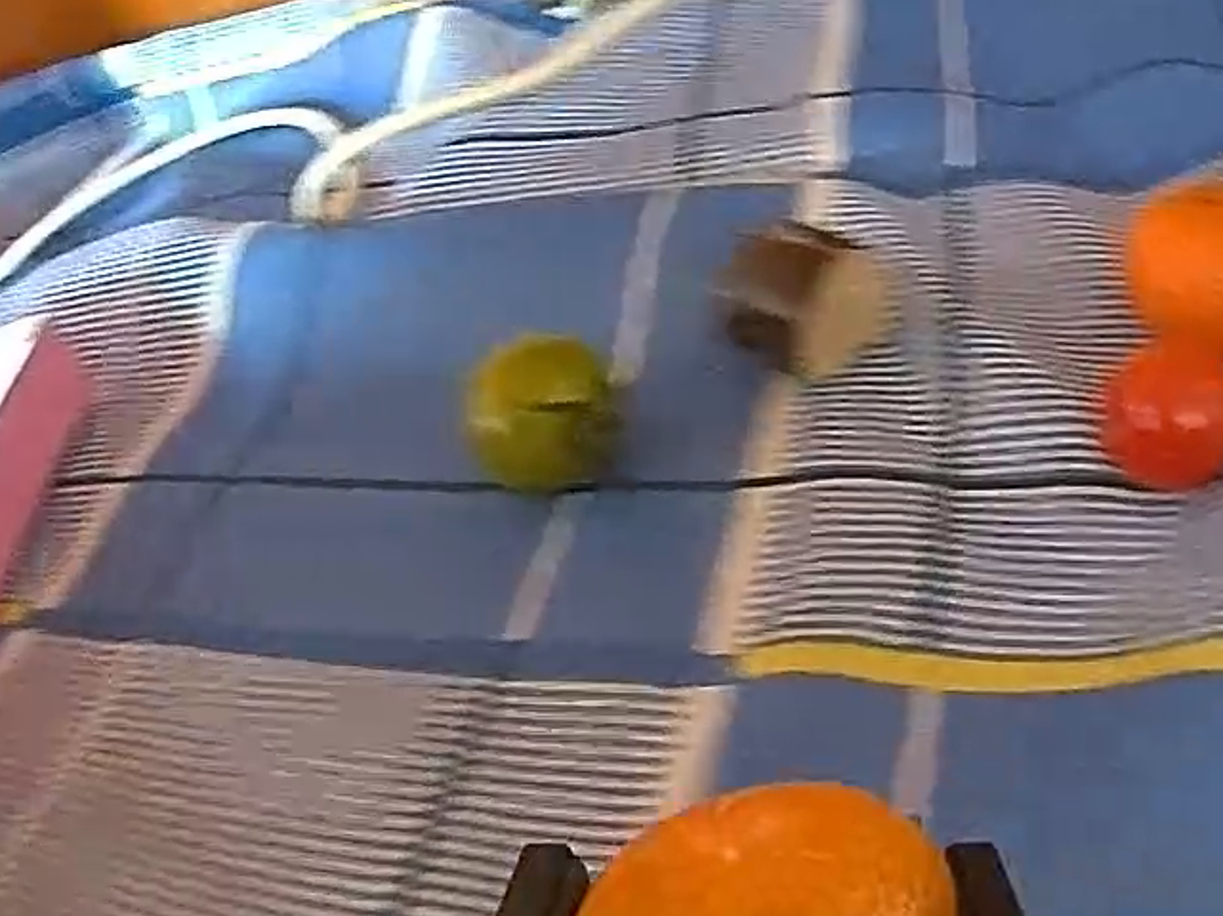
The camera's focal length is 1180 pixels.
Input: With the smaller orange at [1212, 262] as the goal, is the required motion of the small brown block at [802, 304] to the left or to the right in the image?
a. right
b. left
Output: a.
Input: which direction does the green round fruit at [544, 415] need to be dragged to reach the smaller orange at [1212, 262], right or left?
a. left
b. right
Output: b.
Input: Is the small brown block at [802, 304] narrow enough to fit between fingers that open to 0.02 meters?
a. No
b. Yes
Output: a.
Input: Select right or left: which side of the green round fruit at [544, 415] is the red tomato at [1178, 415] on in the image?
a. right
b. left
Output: a.
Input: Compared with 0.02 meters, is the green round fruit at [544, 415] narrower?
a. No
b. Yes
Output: a.
